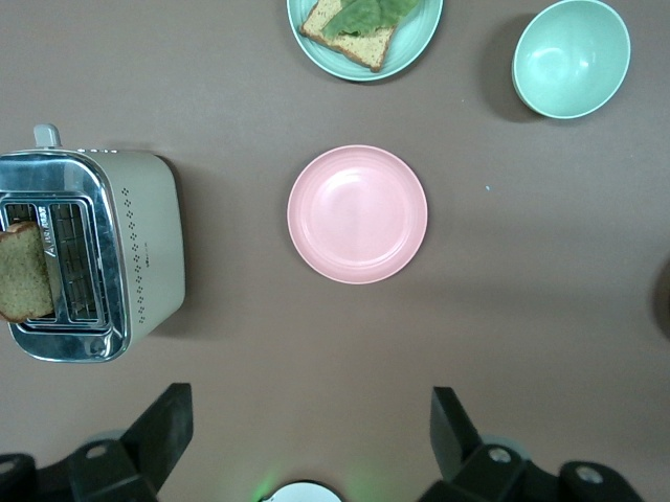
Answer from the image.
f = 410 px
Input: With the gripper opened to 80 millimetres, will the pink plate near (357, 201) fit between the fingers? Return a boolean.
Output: False
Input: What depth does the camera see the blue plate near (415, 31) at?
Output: Somewhere near 53.0 centimetres.
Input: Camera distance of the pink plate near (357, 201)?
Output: The pink plate near (357, 201) sits about 59.5 centimetres away.
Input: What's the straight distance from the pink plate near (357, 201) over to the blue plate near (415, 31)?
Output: Close to 23.6 centimetres.
